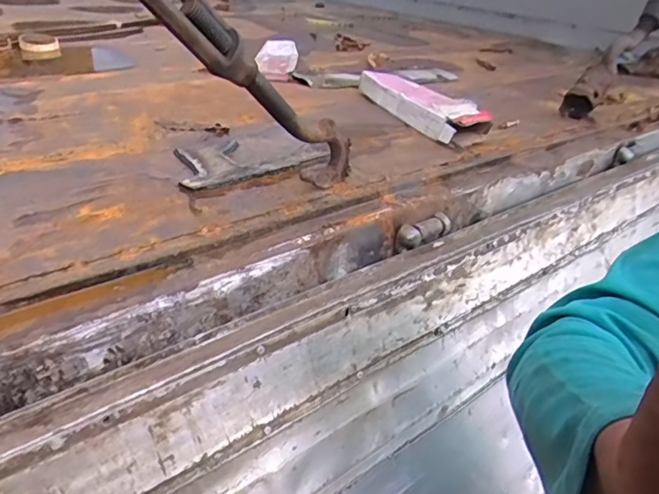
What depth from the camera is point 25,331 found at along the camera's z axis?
416 millimetres

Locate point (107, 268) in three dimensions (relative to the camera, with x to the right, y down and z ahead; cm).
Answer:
(-20.8, 2.0, 48.2)

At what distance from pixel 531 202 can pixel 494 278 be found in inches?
7.53

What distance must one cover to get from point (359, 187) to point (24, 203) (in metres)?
0.40

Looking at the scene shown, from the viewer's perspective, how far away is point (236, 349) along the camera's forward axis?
0.47m

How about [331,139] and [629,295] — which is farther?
[331,139]

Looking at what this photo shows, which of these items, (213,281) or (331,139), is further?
(331,139)

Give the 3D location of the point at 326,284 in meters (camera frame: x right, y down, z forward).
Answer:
(-0.003, 0.043, 0.583)

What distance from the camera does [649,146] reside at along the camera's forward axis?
3.827 feet

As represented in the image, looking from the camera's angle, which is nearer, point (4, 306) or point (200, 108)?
point (4, 306)

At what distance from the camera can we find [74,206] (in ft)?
1.90

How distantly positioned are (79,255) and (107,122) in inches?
15.89

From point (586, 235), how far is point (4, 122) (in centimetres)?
97.0

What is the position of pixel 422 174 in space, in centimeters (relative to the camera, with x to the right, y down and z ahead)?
(13.5, -10.5, 74.2)

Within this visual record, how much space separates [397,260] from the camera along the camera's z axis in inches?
25.05

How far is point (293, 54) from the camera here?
136.9 cm

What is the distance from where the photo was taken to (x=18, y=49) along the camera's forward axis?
127.6cm

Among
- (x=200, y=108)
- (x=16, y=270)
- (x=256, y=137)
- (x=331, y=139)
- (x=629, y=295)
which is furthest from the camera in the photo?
(x=200, y=108)

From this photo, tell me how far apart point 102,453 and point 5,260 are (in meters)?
0.21

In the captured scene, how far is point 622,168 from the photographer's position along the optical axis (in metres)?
1.05

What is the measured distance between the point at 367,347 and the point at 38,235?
1.191 feet

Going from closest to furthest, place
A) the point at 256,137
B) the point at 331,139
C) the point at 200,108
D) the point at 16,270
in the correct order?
the point at 16,270
the point at 331,139
the point at 256,137
the point at 200,108

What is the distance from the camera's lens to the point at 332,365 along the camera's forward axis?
54.3 cm
